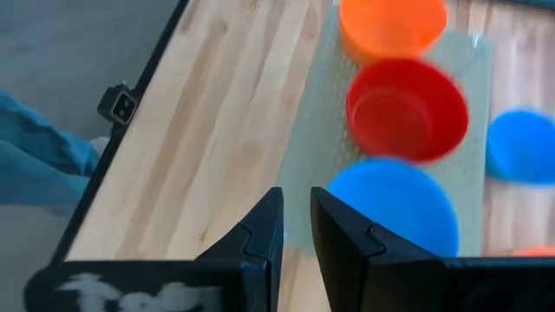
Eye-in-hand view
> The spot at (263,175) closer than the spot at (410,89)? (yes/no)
No.
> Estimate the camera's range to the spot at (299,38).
About 52.8 cm.
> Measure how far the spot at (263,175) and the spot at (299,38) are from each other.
About 27.1 cm.
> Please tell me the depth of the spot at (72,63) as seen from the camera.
About 146.3 cm.
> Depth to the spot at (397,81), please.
About 31.7 cm.
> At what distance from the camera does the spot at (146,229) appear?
About 42.3 cm.
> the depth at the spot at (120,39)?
About 150.7 cm.
